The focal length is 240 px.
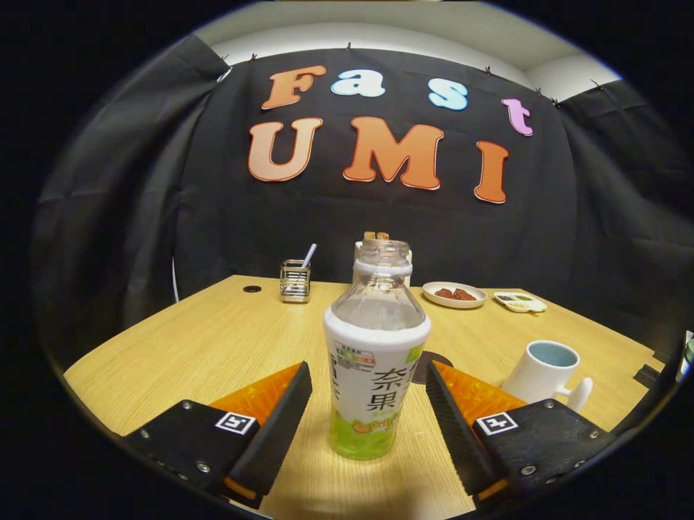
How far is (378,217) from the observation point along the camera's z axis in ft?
2.580

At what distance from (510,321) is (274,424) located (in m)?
0.560

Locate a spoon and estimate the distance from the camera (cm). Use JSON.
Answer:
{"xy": [309, 255], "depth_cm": 62.0}

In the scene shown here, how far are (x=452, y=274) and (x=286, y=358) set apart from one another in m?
0.712

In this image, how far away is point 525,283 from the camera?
0.840 m

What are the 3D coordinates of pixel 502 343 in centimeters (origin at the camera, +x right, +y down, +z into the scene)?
(29.0, 18.0, 35.0)

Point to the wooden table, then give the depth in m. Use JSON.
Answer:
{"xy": [207, 347], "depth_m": 0.304}

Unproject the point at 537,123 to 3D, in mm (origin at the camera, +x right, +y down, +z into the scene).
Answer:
(969, -869, 719)

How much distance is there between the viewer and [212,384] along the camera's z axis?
21.9 cm

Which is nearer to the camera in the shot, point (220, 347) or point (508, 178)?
point (220, 347)

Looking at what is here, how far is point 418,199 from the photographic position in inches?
30.41

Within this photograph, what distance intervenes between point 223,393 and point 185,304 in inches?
13.70

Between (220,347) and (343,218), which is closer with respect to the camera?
(220,347)

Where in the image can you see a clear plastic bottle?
(374,361)

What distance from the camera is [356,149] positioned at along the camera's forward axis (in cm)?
75.0

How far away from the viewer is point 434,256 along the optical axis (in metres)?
0.808

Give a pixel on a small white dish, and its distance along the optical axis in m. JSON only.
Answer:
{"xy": [519, 302], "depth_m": 0.552}

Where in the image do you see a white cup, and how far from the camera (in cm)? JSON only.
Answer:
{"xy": [545, 373], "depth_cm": 14.0}

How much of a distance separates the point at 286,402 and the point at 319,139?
88.4 cm

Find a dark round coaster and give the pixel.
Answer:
(419, 371)

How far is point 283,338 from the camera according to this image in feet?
1.234

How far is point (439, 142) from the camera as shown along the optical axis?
2.424 ft
